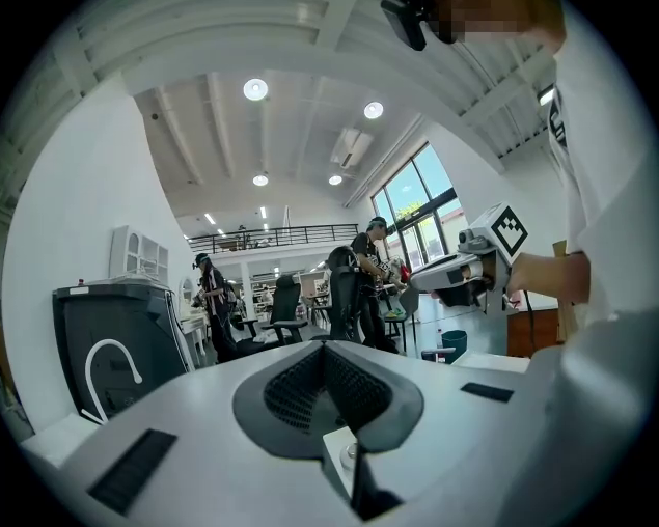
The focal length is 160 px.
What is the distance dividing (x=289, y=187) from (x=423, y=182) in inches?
195.65

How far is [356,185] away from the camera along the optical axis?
611.3 centimetres

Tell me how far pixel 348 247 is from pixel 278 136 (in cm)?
547.9

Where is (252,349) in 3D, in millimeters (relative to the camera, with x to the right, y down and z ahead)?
(-650, 729, 1142)

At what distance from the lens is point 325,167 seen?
571.2cm

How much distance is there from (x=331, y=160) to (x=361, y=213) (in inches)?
103.76

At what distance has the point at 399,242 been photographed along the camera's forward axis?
18.173 feet

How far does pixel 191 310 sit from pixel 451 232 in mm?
6621

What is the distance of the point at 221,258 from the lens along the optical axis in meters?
4.871

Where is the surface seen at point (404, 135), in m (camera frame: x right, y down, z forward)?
(2.165, -3.703, 3.512)

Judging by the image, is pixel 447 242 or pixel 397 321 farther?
pixel 447 242

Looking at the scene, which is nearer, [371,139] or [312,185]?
[371,139]

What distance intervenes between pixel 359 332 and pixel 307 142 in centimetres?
593.8

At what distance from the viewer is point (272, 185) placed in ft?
18.741

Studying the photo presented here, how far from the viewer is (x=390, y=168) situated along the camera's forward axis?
4.717 m

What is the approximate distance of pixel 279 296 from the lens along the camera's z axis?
5.763 ft

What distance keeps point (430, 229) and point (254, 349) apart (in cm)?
525.2

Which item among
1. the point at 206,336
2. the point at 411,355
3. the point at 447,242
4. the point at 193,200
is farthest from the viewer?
the point at 193,200

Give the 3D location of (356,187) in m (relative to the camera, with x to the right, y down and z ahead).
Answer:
(1.141, -3.219, 6.142)

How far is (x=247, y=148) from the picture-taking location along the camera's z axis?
4443 millimetres

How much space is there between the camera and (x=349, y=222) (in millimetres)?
6997

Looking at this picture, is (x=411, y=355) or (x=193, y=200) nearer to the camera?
(x=411, y=355)

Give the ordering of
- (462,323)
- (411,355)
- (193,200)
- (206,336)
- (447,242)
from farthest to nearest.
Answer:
(193,200), (447,242), (206,336), (462,323), (411,355)
